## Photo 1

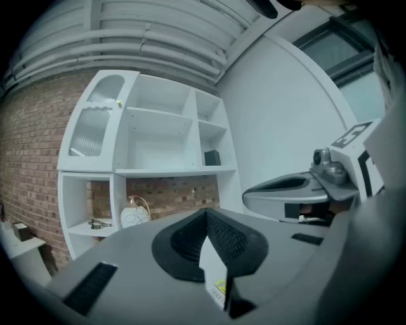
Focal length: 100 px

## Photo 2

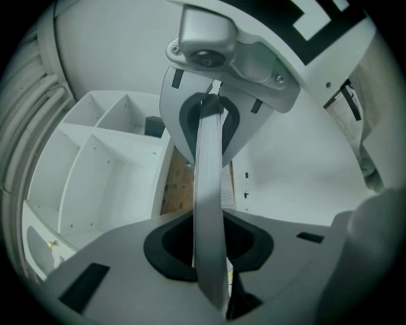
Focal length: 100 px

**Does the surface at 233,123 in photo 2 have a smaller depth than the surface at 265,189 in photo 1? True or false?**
True.

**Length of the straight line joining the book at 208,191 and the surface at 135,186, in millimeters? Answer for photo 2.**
Approx. 493mm.

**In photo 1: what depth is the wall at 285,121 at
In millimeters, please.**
Approx. 606mm.

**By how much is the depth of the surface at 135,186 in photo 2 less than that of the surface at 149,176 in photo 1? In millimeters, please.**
116mm.

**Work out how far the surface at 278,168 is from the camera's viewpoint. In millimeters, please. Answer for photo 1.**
Approx. 673mm.

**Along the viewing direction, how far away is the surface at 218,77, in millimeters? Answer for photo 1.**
Approx. 1048mm.

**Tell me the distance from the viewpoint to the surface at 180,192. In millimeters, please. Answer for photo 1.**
Approx. 710mm.

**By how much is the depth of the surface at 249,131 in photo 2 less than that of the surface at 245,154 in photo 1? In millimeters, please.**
875mm.

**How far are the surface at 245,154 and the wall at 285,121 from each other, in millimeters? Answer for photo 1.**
Approx. 484mm.

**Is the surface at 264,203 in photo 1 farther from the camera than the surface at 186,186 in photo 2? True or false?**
False.

